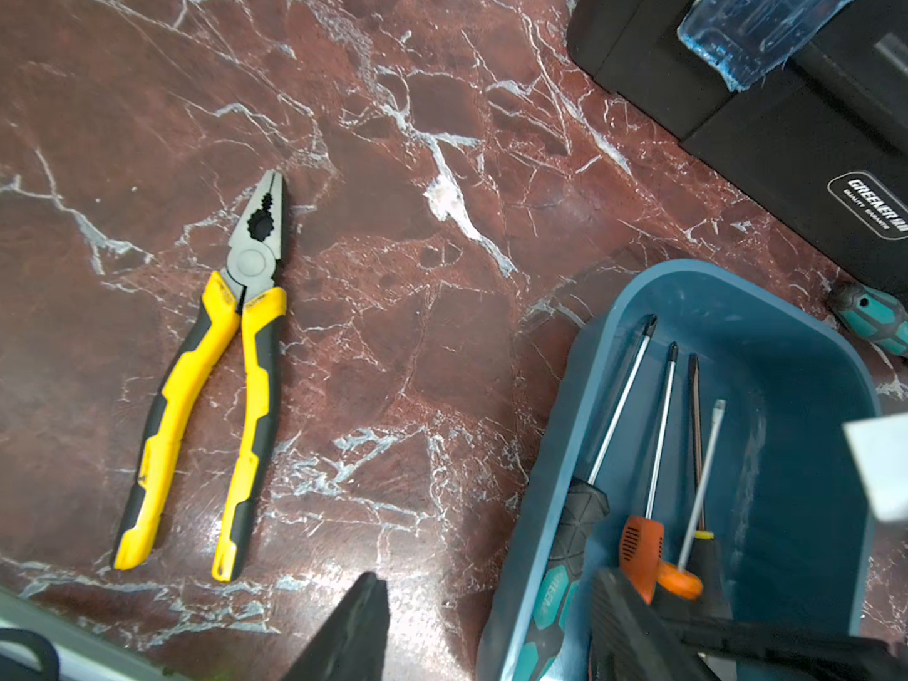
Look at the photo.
Query: Along the tool's pointing axis, how far past the tip is the shallow teal plastic storage box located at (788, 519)?
Result: 11.0 cm
Query: Depth of the black-handled screwdriver located at (584, 509) from the viewer?
Result: 21.3 cm
Query: Is the black-handled screwdriver located at (584, 509) leftward or rightward of the gripper?
Result: right
Query: how much left or right till im lined up with the shallow teal plastic storage box
Result: 17.1 cm to the right
